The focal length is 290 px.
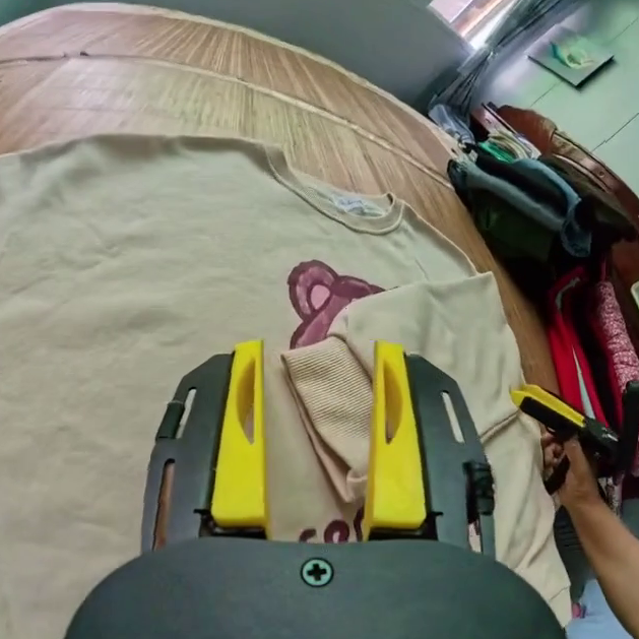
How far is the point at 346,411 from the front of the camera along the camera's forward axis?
211 mm

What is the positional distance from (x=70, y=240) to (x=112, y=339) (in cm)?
9.6

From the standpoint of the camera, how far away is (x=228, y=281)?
0.23 m

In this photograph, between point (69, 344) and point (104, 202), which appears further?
point (104, 202)

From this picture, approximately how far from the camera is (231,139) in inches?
11.99

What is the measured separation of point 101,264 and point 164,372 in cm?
9.9

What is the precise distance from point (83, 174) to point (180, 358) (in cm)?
20.7

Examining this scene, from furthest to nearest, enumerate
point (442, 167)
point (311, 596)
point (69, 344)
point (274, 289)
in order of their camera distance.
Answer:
point (442, 167) → point (274, 289) → point (69, 344) → point (311, 596)

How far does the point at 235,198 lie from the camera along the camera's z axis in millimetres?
278

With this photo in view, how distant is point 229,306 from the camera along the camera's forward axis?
8.62 inches

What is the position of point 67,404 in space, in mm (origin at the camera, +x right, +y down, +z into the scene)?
(-151, 47, 127)

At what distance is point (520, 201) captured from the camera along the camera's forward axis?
64.6 centimetres

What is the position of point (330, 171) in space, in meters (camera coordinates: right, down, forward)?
(0.018, -0.235, 0.425)

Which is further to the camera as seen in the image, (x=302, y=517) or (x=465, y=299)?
(x=465, y=299)

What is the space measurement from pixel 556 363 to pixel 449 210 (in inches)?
20.55

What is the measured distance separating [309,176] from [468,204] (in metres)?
0.63

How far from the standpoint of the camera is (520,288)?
2.441ft

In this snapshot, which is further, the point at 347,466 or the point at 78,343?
the point at 347,466

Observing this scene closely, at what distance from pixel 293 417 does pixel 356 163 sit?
0.47 metres

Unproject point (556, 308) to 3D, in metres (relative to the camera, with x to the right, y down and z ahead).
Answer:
(0.773, -0.056, 0.755)

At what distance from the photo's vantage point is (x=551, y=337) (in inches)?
28.10

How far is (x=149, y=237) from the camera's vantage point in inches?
8.24

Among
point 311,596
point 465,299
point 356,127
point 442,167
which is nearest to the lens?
point 311,596
